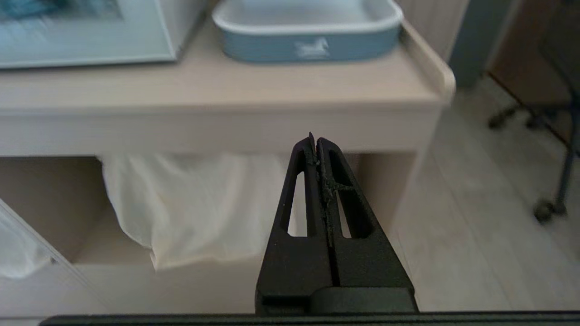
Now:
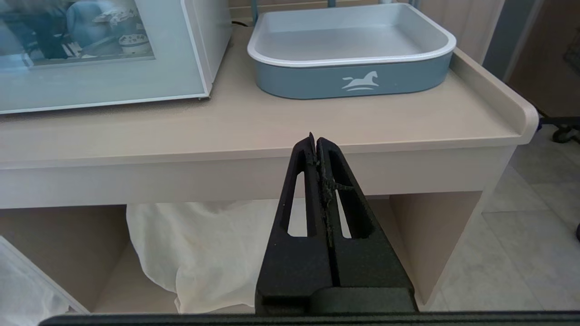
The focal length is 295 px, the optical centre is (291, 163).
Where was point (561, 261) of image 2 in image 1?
[517, 236]
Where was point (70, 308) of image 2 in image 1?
[52, 259]
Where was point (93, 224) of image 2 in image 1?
[74, 183]
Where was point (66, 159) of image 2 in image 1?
[41, 107]
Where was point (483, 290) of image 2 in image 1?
[444, 260]
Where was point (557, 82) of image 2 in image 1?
[533, 71]
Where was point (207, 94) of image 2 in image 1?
[174, 56]
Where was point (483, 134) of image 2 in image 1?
[410, 95]
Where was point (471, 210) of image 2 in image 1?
[410, 170]
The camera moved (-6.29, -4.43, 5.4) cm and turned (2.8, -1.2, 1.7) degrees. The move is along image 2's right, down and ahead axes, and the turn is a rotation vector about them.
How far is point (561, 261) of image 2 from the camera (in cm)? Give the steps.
Same point in image 1: (517, 236)
Lens distortion: small
Corrected for the turn = (517, 236) rotated by (-2.8, 1.2, -1.7) degrees = (532, 246)
Parallax in x = 532 − 561 = -29 px
Pixels from centre = 532 − 291 = 241 px
Depth = (focal length × move right − pixels from centre × move ahead) / parallax = (295 × (-6.29) − 241 × 5.4) / (-29) = (-1855.55 − 1301.4) / (-29) = -3156.95 / (-29) = 108.9 cm
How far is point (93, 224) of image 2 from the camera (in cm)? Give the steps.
Same point in image 1: (74, 183)
Lens distortion: small
Corrected for the turn = (74, 183) rotated by (-2.8, 1.2, -1.7) degrees = (83, 203)
Parallax in y = 203 − 224 = -21 px
Pixels from centre = 203 − 163 = 40 px
Depth = (focal length × move down − pixels from centre × move ahead) / parallax = (295 × (-4.43) − 40 × 5.4) / (-21) = (-1306.85 − 216) / (-21) = -1522.85 / (-21) = 72.5 cm
